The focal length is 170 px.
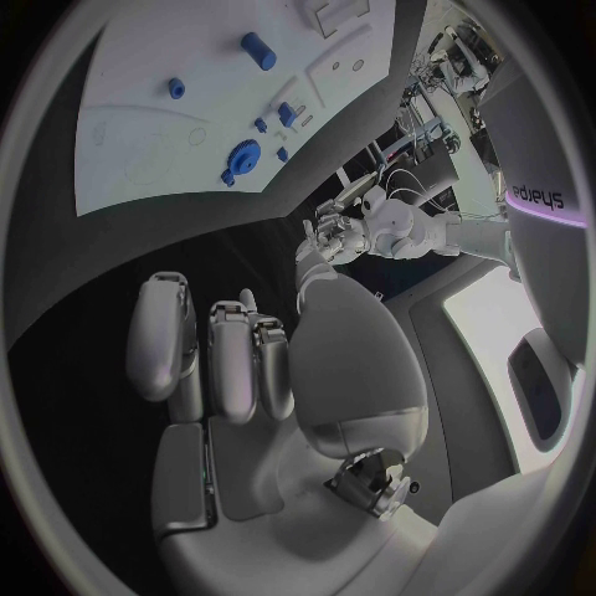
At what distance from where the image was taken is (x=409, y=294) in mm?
2624

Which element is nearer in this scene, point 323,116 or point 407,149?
point 323,116

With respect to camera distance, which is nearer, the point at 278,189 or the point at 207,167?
the point at 207,167

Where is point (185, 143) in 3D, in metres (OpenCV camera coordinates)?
(-0.130, -0.148, 0.143)

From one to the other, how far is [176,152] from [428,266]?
3.48 m

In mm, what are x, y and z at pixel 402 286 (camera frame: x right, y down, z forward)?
(2075, -172, 2785)

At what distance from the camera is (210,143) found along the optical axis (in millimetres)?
171

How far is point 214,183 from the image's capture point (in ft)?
0.81

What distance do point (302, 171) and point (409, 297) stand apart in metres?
2.96

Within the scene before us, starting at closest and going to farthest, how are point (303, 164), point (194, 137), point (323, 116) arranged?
point (194, 137) → point (323, 116) → point (303, 164)

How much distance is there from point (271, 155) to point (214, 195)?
13.2 centimetres

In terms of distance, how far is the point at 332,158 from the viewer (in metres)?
0.50

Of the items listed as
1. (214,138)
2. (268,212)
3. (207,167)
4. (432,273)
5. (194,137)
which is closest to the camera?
(194,137)

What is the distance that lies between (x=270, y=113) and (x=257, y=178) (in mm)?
154

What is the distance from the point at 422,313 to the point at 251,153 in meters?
2.84

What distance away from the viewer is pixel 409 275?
268.4 centimetres

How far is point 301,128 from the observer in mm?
253

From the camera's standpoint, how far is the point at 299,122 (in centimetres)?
23.4

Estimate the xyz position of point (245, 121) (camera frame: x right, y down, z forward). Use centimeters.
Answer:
(-6.7, -19.5, 17.6)

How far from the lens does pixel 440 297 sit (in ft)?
6.72

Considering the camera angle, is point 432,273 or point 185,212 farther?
point 432,273

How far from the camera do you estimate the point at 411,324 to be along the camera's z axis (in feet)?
7.09

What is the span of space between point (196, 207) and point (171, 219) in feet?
0.17
